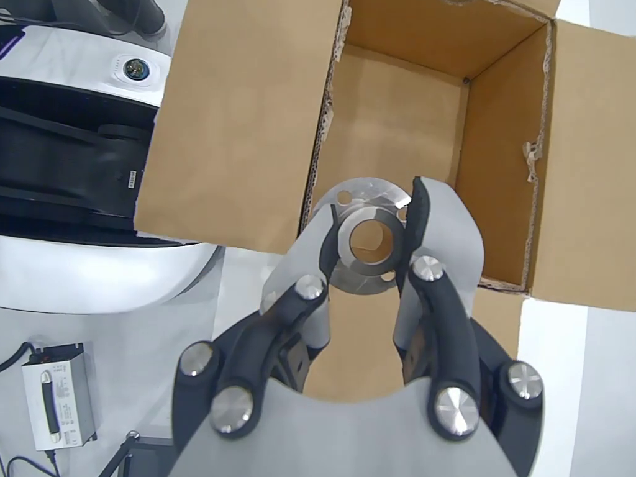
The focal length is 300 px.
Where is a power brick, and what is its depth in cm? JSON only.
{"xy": [59, 402], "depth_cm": 73.9}
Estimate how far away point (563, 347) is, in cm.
47.6
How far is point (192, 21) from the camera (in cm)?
23.2
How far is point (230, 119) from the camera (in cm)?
23.8
